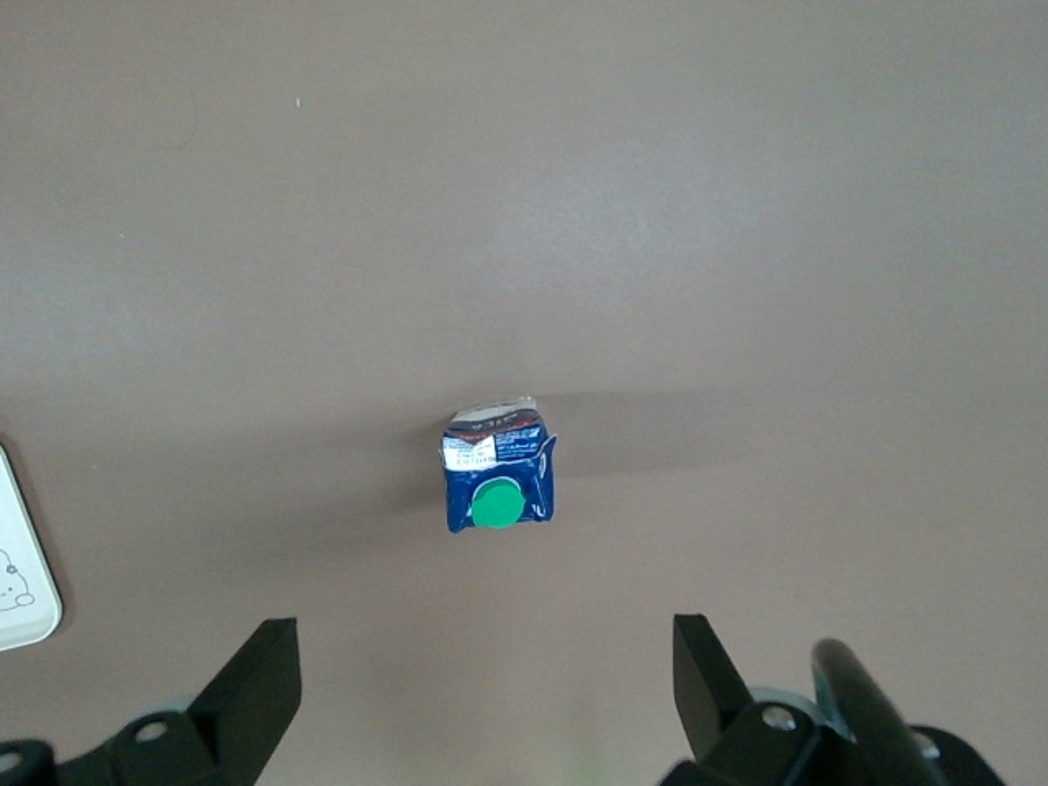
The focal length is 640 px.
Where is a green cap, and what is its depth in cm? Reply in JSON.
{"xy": [496, 498], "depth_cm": 40.4}
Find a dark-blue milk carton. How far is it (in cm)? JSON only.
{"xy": [496, 449], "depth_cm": 40.4}
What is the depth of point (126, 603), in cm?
63.1
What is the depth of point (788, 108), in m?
0.563
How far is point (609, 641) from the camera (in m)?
0.639
